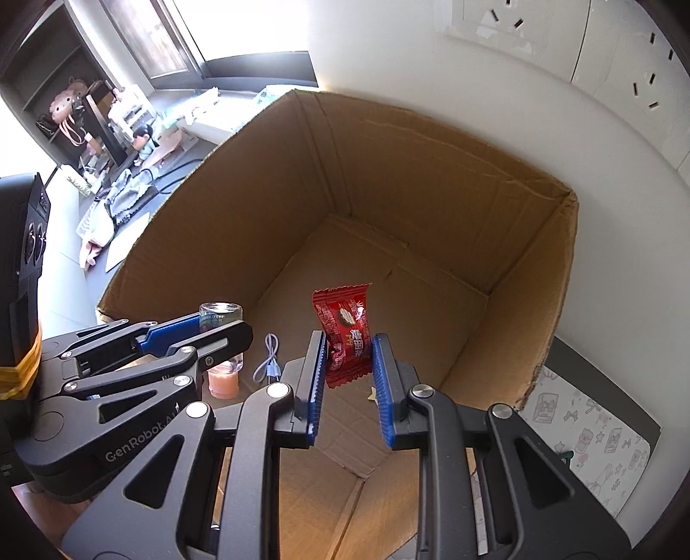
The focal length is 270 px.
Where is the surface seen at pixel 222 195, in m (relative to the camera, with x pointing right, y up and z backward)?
(-0.113, 0.081, -0.229)

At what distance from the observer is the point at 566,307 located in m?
0.216

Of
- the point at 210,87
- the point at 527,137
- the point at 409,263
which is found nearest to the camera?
the point at 527,137

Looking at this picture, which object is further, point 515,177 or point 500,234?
point 500,234

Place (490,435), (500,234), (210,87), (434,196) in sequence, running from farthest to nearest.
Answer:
(210,87) > (434,196) > (500,234) > (490,435)

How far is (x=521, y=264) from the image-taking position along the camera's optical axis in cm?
20.5

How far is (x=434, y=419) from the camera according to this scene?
6.4 centimetres

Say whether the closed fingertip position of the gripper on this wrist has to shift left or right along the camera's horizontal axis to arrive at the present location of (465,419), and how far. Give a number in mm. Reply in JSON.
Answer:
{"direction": "right", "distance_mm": 37}

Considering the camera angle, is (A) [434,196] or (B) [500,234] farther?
(A) [434,196]

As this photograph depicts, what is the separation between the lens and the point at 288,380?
0.275 ft

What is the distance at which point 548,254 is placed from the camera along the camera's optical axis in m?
0.136

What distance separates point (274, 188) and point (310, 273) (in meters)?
0.128

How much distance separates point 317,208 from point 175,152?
591 mm

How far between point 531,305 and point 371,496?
19.8cm

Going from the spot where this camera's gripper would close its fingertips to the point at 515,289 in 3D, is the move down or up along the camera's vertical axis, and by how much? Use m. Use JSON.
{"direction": "up", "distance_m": 0.028}

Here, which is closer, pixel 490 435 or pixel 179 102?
pixel 490 435

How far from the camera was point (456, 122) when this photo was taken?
156 mm

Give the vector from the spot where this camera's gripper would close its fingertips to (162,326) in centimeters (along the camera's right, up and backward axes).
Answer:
(-10.6, 0.9, -0.1)

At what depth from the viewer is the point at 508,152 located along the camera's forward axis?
0.144 meters

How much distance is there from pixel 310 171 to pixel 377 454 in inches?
13.70

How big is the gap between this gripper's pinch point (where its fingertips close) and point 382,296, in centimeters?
20.6

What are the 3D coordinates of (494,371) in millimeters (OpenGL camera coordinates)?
(96, -56, -138)

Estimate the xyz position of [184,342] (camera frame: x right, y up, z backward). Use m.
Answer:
(-0.079, -0.031, -0.115)

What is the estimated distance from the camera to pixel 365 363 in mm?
113

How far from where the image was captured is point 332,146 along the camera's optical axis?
0.269 meters

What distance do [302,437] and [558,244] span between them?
0.172m

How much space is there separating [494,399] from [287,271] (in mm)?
308
